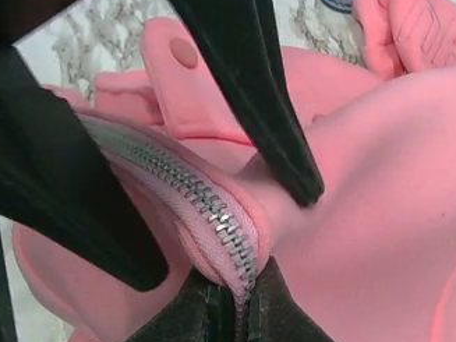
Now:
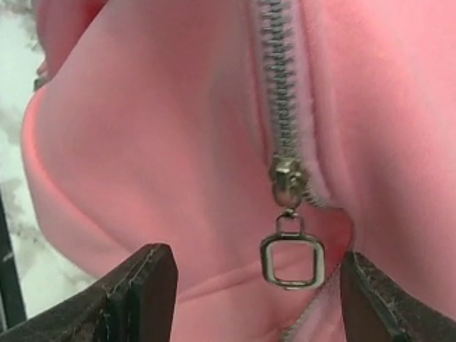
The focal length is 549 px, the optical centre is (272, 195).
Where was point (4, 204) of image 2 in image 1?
out of view
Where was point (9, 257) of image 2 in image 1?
out of view
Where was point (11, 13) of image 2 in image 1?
out of view
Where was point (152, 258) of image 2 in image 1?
on the gripper
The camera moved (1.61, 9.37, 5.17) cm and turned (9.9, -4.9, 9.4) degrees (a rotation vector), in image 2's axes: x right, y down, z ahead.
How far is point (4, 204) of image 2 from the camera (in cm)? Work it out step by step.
Same point in image 1: out of view, so can't triangulate
Depth by eye ≈ 41.0 cm
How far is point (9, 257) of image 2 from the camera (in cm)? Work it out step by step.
Same point in image 1: out of view, so can't triangulate
Depth by eye ≈ 38.6 cm
